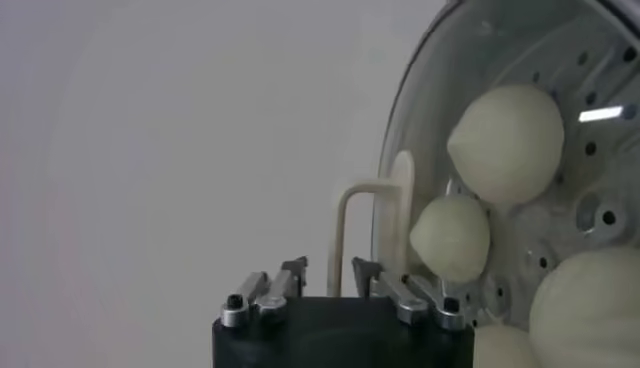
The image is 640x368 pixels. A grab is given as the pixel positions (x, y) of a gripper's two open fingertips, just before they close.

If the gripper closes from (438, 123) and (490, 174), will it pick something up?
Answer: No

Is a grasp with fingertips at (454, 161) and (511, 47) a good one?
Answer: No

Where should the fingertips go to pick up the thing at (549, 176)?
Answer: [[476, 198], [550, 76]]

